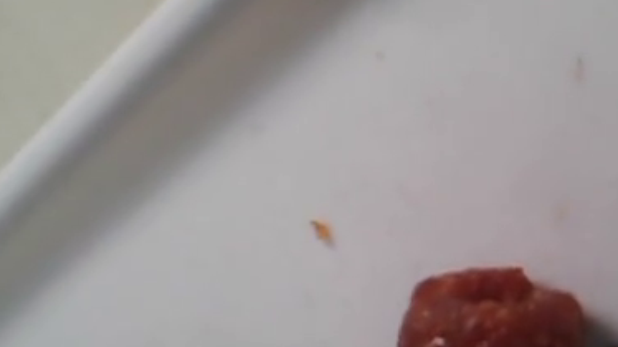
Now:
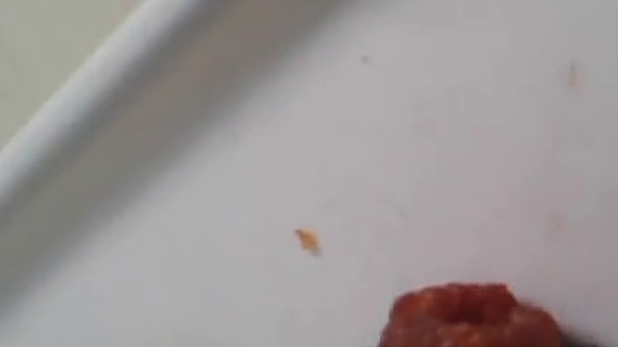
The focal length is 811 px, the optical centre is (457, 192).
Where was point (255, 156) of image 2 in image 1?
[271, 149]
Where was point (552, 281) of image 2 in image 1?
[560, 269]
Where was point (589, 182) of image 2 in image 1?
[595, 173]
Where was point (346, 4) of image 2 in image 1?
[359, 2]
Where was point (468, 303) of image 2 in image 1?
[486, 287]
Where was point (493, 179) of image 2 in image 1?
[502, 170]
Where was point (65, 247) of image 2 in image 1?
[86, 239]
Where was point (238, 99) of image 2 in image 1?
[255, 95]
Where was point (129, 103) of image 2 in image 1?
[149, 99]
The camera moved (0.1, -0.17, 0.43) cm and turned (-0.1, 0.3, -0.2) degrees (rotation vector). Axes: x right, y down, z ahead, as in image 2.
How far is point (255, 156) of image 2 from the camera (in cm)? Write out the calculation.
Match in image 1: (271, 149)
Lens distortion: small
Without the rotation = (271, 149) rotated by (0.1, -0.3, 0.2) degrees = (267, 147)
Parallax in x = 267 - 255 = 12 px
Pixels from centre = 267 - 457 = -190 px
Depth = (focal length * move right - pixels from centre * move ahead) / parallax = (811 * 0.1 - (-190) * 0.43) / 12 = (81.1 - (-81.7)) / 12 = 162.8 / 12 = 13.6 cm
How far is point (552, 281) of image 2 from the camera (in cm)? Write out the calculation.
Match in image 1: (560, 269)
Lens distortion: small
Without the rotation = (560, 269) rotated by (0.1, -0.3, 0.2) degrees = (555, 268)
Parallax in y = 268 - 281 = -13 px
Pixels from centre = 268 - 192 = 76 px
Depth = (focal length * move down - pixels from centre * move ahead) / parallax = (811 * (-0.17) - 76 * 0.43) / (-13) = (-137.87 - 32.68) / (-13) = -170.55 / (-13) = 13.1 cm
